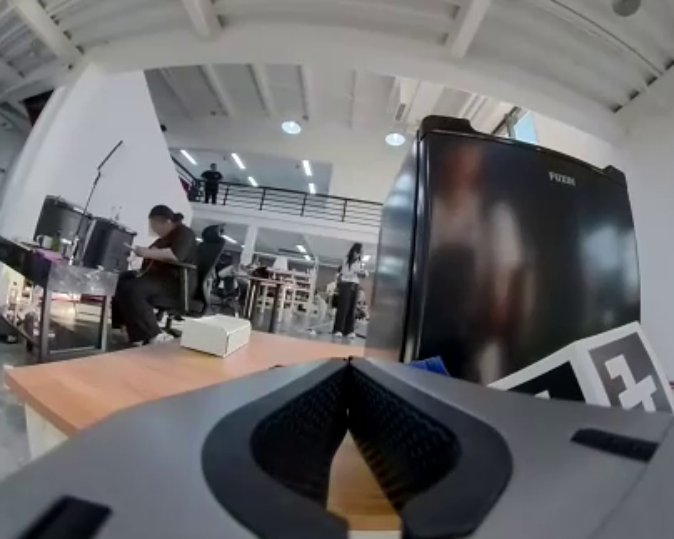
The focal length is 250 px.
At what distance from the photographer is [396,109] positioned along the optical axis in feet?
15.259

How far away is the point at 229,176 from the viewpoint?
577.5 cm

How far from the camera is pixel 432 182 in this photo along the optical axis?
0.281m

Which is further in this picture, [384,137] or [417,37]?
[384,137]

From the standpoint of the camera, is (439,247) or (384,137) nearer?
(439,247)

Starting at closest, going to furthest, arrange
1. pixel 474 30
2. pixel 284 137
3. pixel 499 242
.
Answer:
pixel 499 242 → pixel 474 30 → pixel 284 137

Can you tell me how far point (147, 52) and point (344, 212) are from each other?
4.564 meters

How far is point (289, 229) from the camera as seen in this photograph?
564.9 centimetres

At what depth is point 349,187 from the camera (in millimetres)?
5579

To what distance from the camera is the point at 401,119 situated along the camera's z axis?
5075 mm

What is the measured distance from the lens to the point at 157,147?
3.405 metres

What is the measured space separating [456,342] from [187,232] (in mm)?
2148

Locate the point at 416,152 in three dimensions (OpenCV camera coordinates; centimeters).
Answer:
(11.2, -16.4, 32.1)

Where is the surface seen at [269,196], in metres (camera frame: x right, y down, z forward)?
(-1.622, -1.725, 5.717)

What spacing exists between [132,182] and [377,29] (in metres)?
3.737

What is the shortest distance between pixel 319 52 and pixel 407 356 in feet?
6.600

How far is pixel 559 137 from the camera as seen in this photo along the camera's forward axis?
7.380 feet

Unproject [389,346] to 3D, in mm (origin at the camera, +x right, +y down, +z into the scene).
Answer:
(71, 107, 339)

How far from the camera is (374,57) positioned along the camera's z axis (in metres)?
1.413

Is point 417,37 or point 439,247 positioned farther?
point 417,37

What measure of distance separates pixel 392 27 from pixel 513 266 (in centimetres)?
206.7

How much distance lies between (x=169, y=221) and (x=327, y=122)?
15.540 ft

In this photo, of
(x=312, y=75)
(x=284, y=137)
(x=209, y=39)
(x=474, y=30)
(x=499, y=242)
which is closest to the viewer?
(x=499, y=242)
